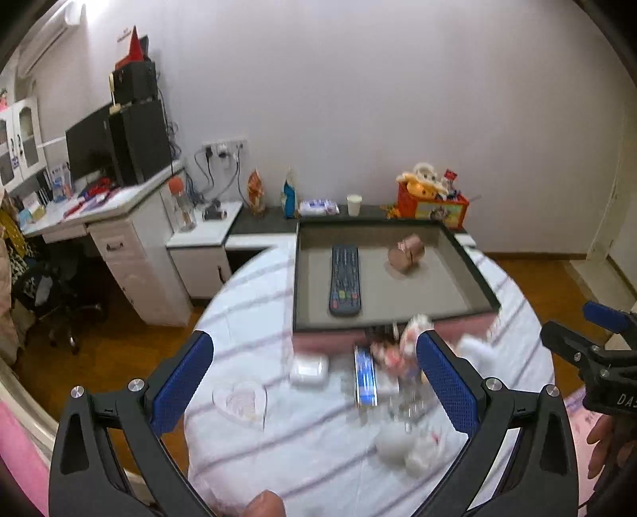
Q1. Which side border of the image, right or left, has more space between it and the orange toy box at column 432, row 203? Format: JSON
A1. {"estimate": "left"}

Q2. Which side edge, right or left, could the orange toy box at column 432, row 203 reach only after the longer sideways trip? Format: JSON
A2. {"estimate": "left"}

Q3. If a torch held at the camera lights two identical objects, which ends up lit more weakly, the blue pack at column 365, row 376 or the black remote control at column 345, row 280? Format: JSON
A3. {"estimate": "the black remote control"}

